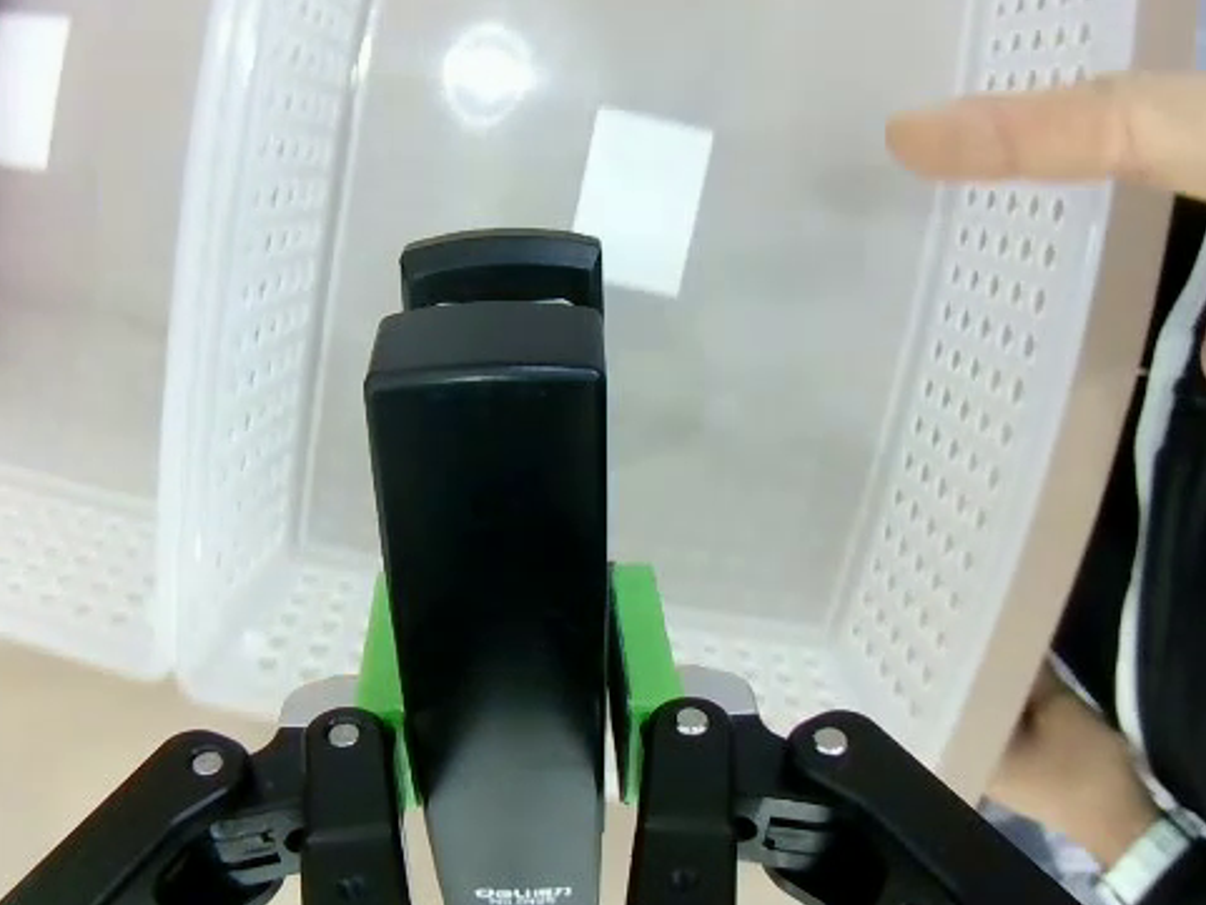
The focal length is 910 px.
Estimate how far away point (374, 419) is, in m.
0.094
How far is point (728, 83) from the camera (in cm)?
25.6
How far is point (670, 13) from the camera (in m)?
0.253
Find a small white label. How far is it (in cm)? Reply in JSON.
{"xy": [645, 161], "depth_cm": 26.3}
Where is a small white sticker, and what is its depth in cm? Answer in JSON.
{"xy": [21, 48], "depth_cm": 26.3}
